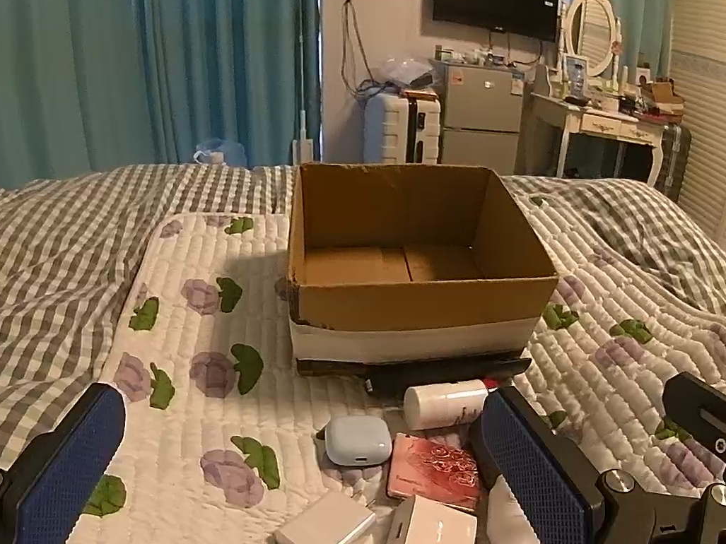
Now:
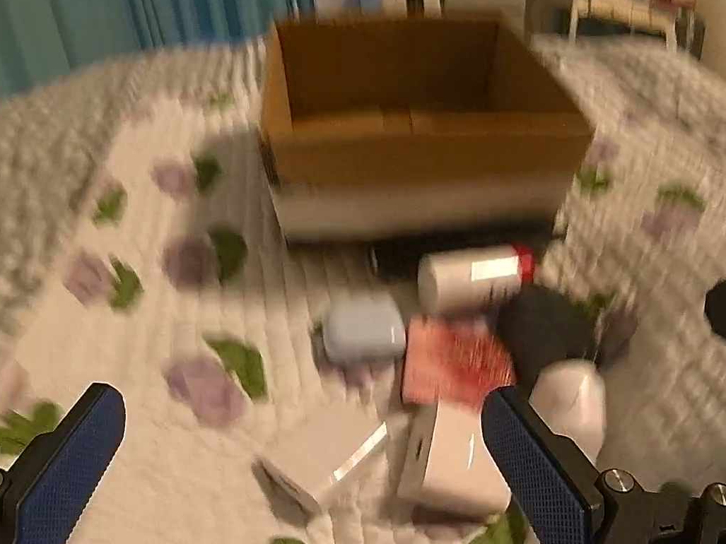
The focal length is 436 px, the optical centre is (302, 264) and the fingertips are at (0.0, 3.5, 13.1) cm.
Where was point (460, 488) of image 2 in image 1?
out of view
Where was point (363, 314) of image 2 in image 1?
[358, 426]
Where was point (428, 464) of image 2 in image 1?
[406, 542]
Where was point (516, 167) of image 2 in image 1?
[489, 313]
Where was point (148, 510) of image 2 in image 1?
out of view
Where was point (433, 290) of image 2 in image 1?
[416, 410]
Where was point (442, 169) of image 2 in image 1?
[429, 316]
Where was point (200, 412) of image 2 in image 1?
[228, 495]
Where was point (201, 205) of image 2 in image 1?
[223, 322]
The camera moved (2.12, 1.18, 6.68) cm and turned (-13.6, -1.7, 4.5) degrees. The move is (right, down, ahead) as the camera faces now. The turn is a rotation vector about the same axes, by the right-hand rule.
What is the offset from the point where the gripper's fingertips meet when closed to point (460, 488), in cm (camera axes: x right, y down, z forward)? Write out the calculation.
Match in image 1: out of view, so can't triangulate
Estimated depth ≈ 17.1 cm
Right of the camera ≈ 7.3 cm
Down from the camera ≈ 10.2 cm
Offset = (right, down, depth) − fingertips = (7.3, 10.2, 17.1) − (0.0, 3.5, 13.1) = (7.3, 6.7, 4.0) cm
Between the fingers? no
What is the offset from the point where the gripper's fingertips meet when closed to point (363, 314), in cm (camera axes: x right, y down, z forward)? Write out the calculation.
Match in image 1: (358, 426)
Lens distortion: too large to triangulate
Estimated depth ≈ 26.5 cm
Right of the camera = (x − centre x) × depth ÷ focal length = (363 − 302) × 26.5 ÷ 436 = 3.7 cm
Down from the camera = (y − centre y) × depth ÷ focal length = (314 − 264) × 26.5 ÷ 436 = 3.0 cm
Offset = (right, down, depth) − fingertips = (3.7, 3.0, 26.5) − (0.0, 3.5, 13.1) = (3.7, -0.5, 13.4) cm
Between the fingers? no
